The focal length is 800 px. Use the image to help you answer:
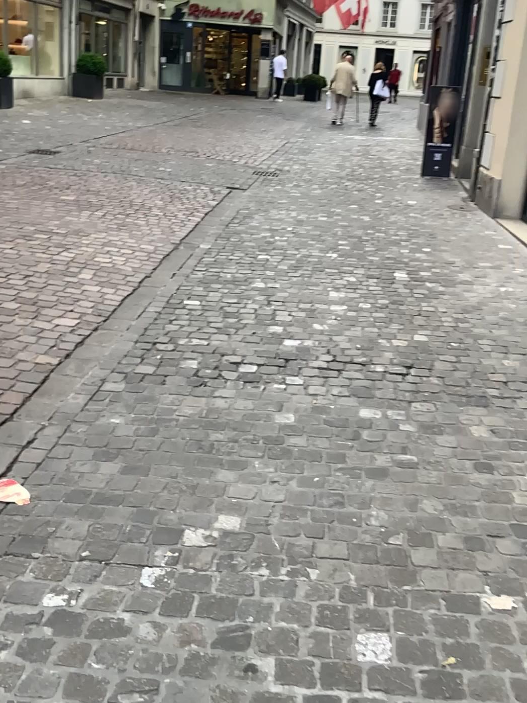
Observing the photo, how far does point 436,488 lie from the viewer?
110 inches

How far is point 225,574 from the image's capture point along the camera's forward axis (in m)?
2.28

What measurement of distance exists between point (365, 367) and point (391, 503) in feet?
4.16

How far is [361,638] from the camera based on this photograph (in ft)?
6.69

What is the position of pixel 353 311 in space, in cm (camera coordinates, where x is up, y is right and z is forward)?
(24, 53, 473)

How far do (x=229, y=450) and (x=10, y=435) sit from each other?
820mm

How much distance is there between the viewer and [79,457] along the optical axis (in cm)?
290

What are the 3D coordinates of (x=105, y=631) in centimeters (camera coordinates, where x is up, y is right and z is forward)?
(-69, -39, 203)

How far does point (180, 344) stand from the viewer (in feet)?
13.3

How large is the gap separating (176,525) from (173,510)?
9 centimetres

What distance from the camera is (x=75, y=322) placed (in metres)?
4.24

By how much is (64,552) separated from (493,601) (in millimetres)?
1208

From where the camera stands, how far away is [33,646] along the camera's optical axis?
6.47 ft

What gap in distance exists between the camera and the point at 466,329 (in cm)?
451

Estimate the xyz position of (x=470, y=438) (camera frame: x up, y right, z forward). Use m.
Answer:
(-0.35, 0.82, 3.17)

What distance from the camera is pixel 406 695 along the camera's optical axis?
1.86 m
